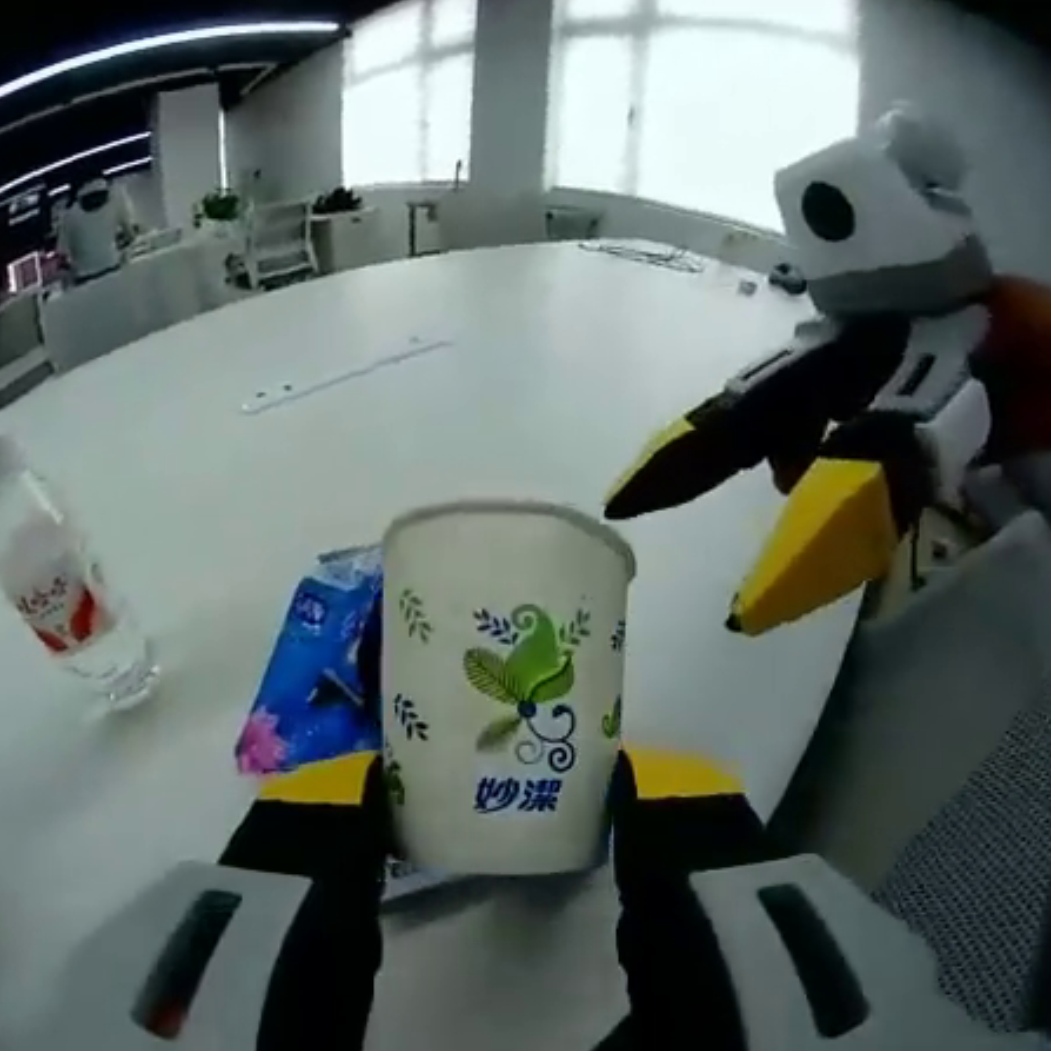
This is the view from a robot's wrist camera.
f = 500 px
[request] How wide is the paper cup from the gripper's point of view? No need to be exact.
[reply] It's about 5 centimetres across.
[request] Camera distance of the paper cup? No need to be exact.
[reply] Approximately 10 centimetres.
